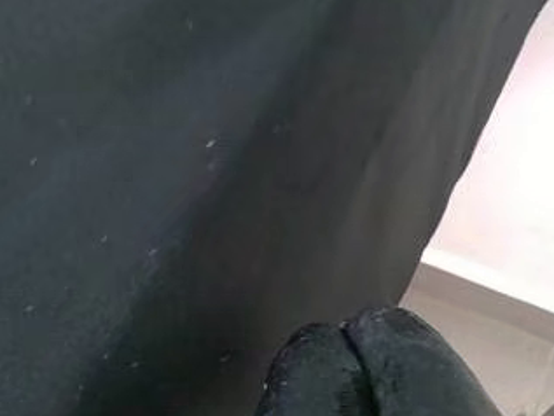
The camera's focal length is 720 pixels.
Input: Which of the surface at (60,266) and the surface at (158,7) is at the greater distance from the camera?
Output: the surface at (158,7)
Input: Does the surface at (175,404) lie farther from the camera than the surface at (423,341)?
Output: yes
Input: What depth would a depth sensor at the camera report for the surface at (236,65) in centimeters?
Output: 12.8 cm
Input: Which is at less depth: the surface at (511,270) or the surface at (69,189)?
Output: the surface at (69,189)
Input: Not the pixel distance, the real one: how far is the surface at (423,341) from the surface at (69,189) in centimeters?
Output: 6.2 cm
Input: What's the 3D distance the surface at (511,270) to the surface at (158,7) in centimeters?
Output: 74.2 cm
